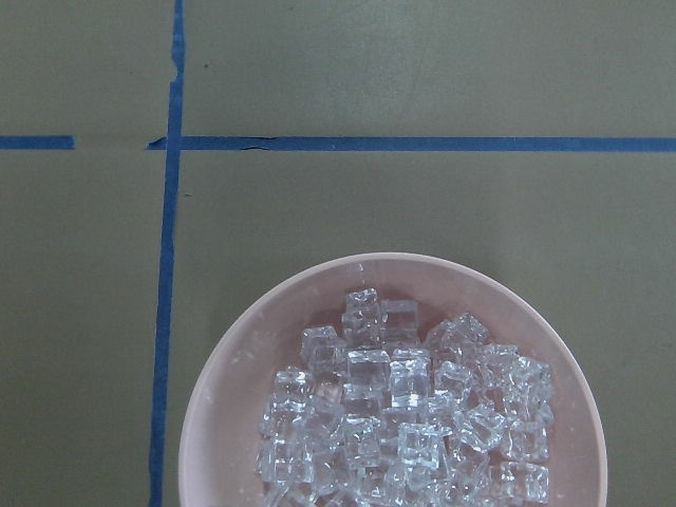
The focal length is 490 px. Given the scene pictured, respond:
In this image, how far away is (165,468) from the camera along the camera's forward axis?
0.330 meters

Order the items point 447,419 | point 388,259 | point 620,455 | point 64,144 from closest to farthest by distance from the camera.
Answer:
point 388,259
point 447,419
point 620,455
point 64,144

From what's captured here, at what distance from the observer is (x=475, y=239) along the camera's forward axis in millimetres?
343

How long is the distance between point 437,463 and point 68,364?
10.02 inches

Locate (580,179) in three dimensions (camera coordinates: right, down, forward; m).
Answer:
(0.170, -0.052, 0.345)

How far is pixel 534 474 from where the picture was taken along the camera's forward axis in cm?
26.9

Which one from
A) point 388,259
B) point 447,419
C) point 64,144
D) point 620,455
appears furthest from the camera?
point 64,144

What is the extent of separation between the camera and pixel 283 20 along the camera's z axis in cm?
35.9

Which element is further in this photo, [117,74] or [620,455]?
[117,74]

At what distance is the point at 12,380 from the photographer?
337 millimetres

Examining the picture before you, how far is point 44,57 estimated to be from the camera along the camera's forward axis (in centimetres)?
36.0

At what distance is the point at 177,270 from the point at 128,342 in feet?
0.196

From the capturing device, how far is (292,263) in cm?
34.2

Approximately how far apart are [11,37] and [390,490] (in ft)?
1.353

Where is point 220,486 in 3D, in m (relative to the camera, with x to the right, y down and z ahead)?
(-0.064, 0.126, 0.262)

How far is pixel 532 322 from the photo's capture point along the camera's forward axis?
0.800 feet

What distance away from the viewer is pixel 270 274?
34.2cm

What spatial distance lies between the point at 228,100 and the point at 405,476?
27.6cm

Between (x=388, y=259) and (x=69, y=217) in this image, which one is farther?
(x=69, y=217)

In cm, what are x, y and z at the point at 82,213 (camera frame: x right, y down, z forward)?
(-18.3, -2.7, 34.8)

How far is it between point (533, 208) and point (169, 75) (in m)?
0.279

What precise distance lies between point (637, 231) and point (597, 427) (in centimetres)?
16.8

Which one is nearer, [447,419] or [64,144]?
[447,419]
